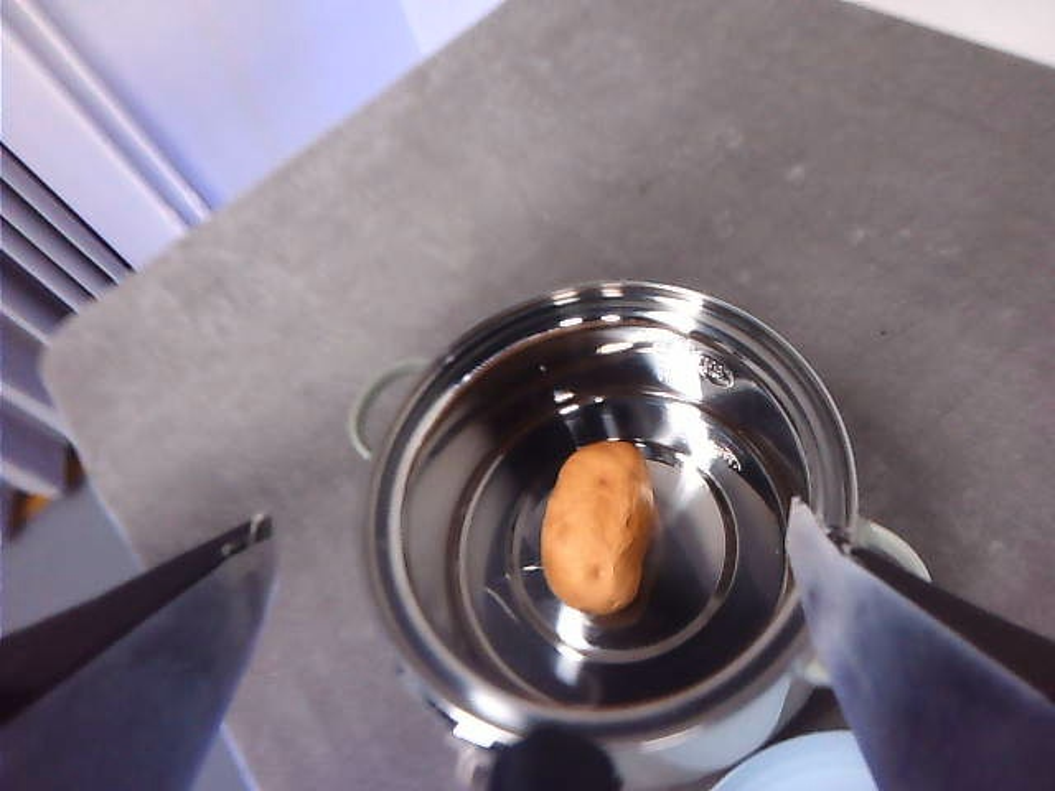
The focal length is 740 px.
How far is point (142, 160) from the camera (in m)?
1.307
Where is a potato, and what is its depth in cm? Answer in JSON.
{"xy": [599, 519], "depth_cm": 37.6}
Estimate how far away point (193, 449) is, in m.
0.601
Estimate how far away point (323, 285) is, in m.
0.663
